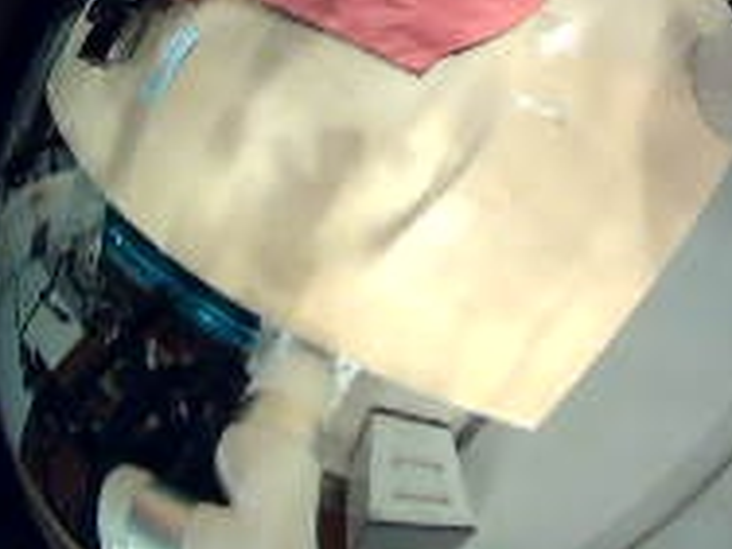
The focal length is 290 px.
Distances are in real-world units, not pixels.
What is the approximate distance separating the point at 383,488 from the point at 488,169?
3.539 feet

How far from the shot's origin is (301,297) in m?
0.335

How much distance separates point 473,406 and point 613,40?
50.0 cm

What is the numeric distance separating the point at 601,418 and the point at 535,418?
1.603 ft

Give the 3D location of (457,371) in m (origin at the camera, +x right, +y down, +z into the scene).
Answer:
(0.106, 0.123, 0.344)

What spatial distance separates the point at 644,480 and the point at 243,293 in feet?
2.970

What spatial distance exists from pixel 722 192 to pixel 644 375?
25.19 inches

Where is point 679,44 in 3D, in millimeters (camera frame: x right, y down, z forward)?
(336, -315, 155)

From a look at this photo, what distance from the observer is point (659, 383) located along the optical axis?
1.463 feet

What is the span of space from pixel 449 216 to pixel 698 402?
2.431 ft

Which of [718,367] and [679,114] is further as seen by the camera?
[718,367]

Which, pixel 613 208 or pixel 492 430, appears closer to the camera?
pixel 613 208

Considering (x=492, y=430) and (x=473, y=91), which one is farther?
(x=492, y=430)

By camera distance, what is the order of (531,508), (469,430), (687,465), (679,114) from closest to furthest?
1. (679,114)
2. (687,465)
3. (531,508)
4. (469,430)

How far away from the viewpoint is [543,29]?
0.204m

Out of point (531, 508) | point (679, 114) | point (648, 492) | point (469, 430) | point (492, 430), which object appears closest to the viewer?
point (679, 114)

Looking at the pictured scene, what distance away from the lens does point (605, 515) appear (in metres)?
0.436

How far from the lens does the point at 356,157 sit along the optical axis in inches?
11.03

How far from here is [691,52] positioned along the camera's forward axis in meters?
0.151

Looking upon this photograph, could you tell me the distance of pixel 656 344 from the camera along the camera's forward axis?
1.630ft

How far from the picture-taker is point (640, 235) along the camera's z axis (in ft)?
0.814

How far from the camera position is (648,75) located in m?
0.186

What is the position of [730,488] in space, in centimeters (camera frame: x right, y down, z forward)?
(66.1, 48.0, 17.0)
